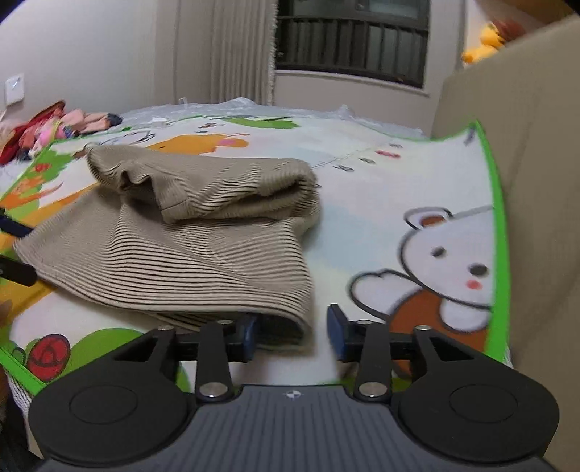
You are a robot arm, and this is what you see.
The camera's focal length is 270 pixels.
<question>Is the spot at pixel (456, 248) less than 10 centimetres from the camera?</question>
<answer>No.</answer>
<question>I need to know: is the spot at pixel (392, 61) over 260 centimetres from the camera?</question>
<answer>No.</answer>
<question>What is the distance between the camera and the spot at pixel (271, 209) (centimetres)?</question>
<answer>24.1 centimetres.</answer>
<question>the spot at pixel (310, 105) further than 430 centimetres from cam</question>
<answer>No.</answer>
